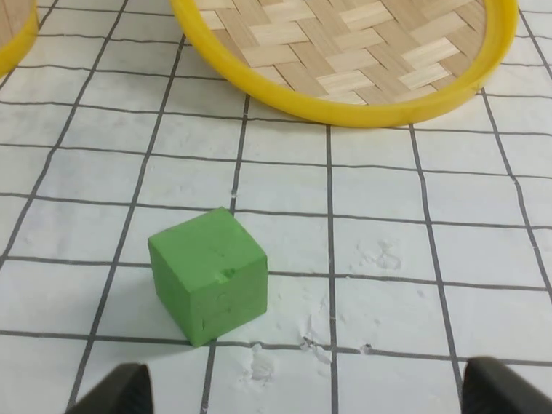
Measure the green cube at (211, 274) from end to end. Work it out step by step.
True size ≈ 4.8 cm
Opposite edges: (183, 222), (239, 326)
Size in pixels = √((239 - 183)² + (326 - 222)²) = 118 px
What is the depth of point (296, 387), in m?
0.249
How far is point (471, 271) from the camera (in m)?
0.297
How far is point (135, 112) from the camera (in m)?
0.379
